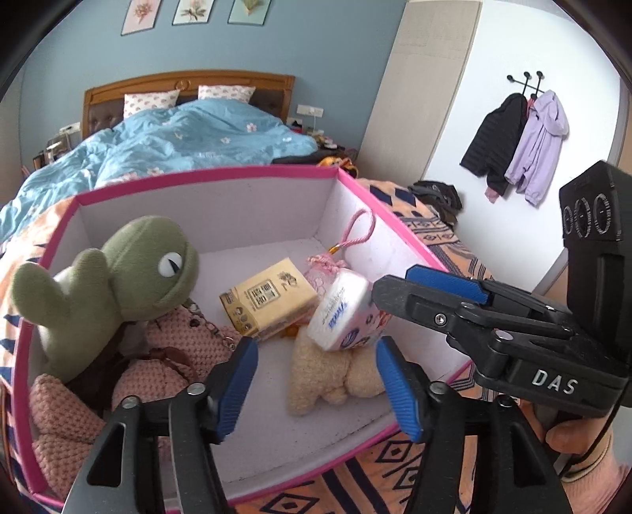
From the viewpoint of this photo, the floral tissue pack seen at 343,312 is 14.7 cm away.
The direct distance between the beige plush seen at 327,375 and the point at 514,375 works out to 12.8 cm.
As the crow flies, the yellow tissue pack seen at 268,297 to the pink knitted bear seen at 173,348 is 9.0 cm.
The beige plush seen at 327,375 appears at a camera distance of 16.7 cm.
In camera coordinates, the point at 411,477 has a depth of 14.5 cm.
Of the point at 469,387 and the green plush seen at 145,269, the camera is farther from the point at 469,387.
Looking through the camera, the pink-rimmed white box seen at 205,174 is about 19.7 cm away.
